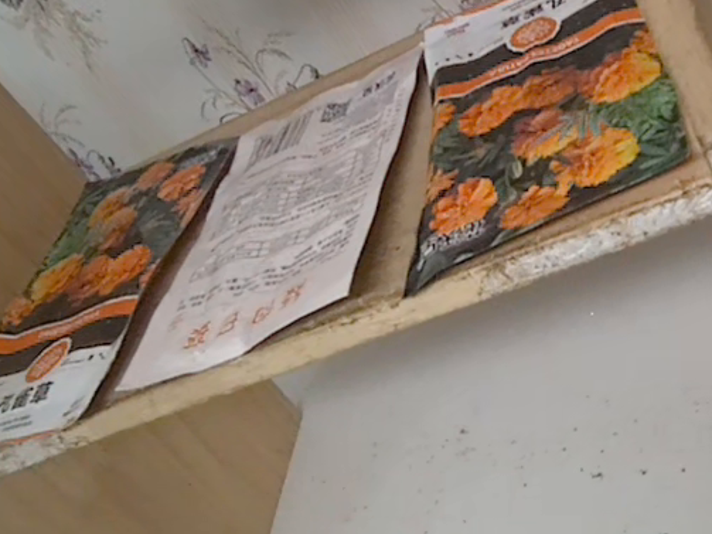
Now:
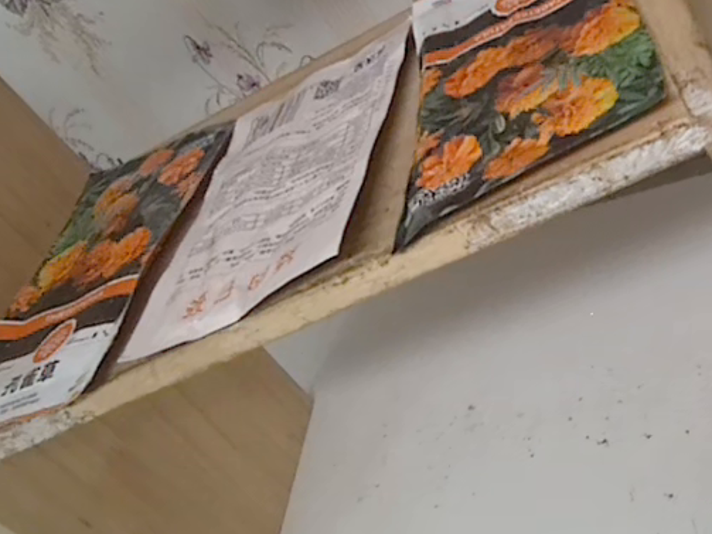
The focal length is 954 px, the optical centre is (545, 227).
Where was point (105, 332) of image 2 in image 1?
[102, 355]
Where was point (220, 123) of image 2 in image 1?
[222, 139]
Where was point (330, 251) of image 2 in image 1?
[340, 291]
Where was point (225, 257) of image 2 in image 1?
[228, 285]
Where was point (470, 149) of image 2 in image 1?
[486, 193]
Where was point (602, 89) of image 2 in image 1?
[622, 141]
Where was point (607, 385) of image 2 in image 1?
[603, 417]
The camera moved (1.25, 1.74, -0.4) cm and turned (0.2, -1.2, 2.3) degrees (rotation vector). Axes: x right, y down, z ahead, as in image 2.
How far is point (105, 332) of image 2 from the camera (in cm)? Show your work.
In image 1: (102, 355)
Lens distortion: small, but non-square pixels can throw off triangulation
Depth by eye ≈ 41.0 cm
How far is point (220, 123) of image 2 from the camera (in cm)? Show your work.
In image 1: (222, 139)
Lens distortion: small, but non-square pixels can throw off triangulation
Depth by eye ≈ 51.0 cm
